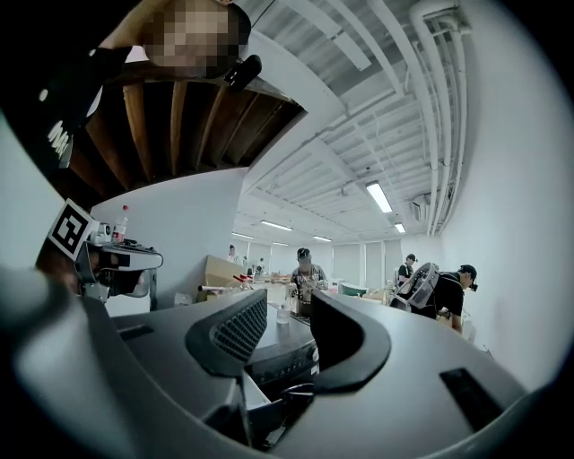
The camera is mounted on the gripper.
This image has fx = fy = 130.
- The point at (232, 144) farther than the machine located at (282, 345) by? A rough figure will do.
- ~3 ft.
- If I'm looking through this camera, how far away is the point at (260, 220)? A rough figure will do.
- ~15 ft.
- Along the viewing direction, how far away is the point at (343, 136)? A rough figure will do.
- ~5 ft.
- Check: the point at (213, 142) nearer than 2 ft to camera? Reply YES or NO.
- NO.
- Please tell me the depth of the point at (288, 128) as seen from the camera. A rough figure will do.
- ~4 ft.
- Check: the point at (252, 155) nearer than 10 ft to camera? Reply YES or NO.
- YES.
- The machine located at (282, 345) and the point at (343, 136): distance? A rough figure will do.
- ~6 ft.
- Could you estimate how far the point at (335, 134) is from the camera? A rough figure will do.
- ~5 ft.
